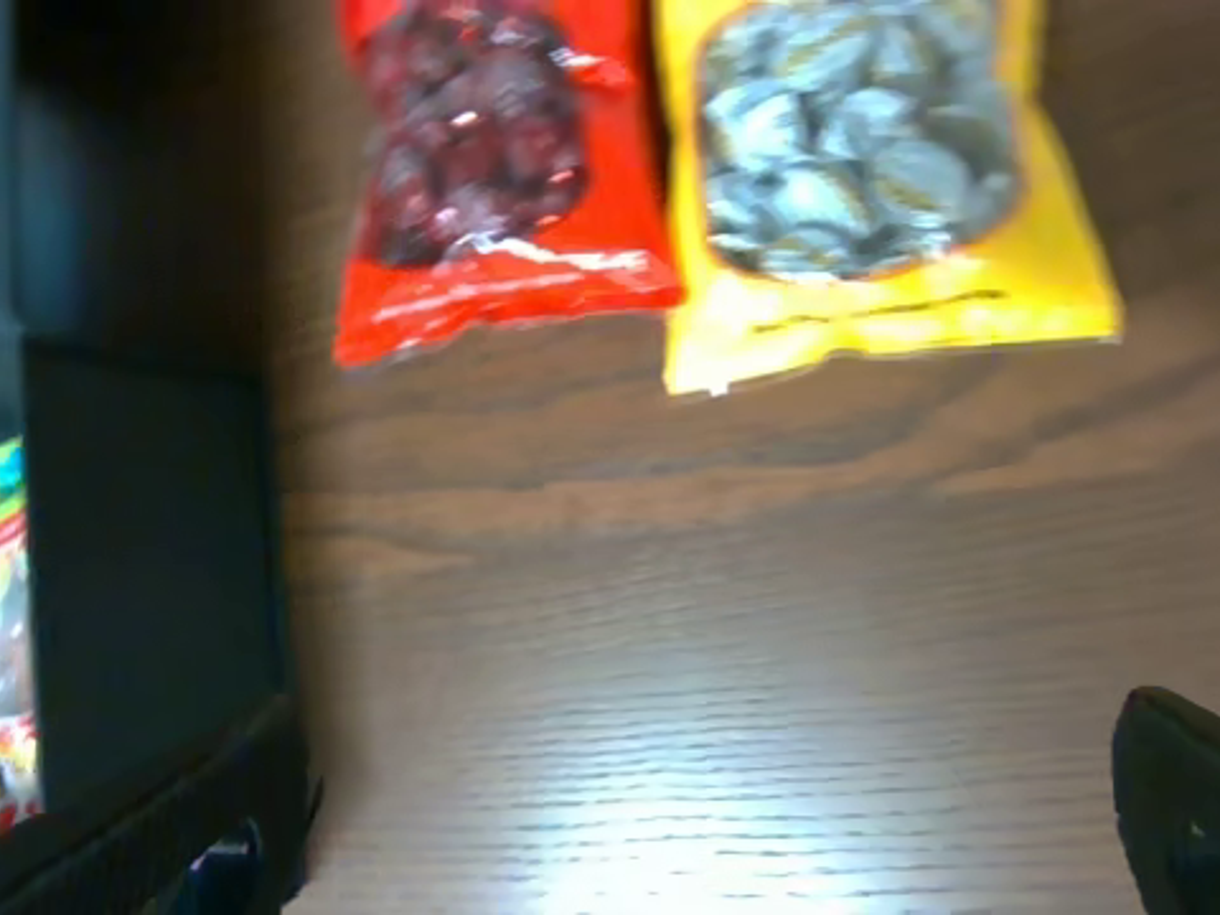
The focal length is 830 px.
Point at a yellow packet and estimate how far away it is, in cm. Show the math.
Position in the image: (885, 237)
Opposite edges: (672, 197), (1075, 186)
Apparent span = sqrt((1075 - 672)^2 + (197 - 186)^2) = 403 px
True span ≈ 9.9 cm
Depth = focal length * true span / apparent span = 830 * 9.9 / 403 = 20.4 cm
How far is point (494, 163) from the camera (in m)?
0.225
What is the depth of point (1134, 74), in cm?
20.8
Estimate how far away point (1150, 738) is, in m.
0.084
